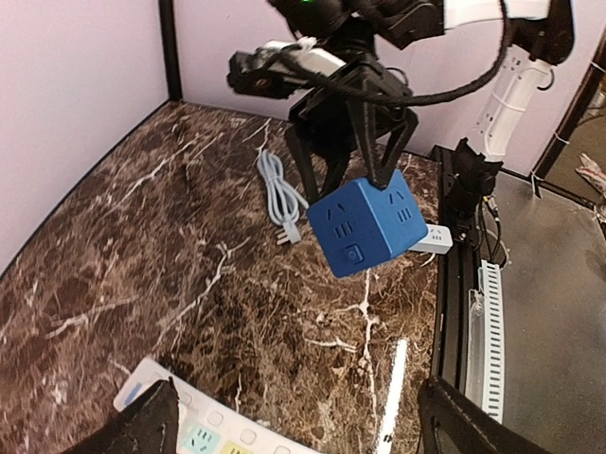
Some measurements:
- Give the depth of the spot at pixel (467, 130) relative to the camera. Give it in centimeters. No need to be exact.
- 69 centimeters
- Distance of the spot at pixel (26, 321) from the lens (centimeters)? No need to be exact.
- 37 centimeters
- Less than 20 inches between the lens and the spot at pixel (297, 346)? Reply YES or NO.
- YES
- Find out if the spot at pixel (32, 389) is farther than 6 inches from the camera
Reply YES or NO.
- YES
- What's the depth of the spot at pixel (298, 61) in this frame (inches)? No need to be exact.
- 9 inches
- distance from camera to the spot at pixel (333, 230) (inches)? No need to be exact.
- 9 inches
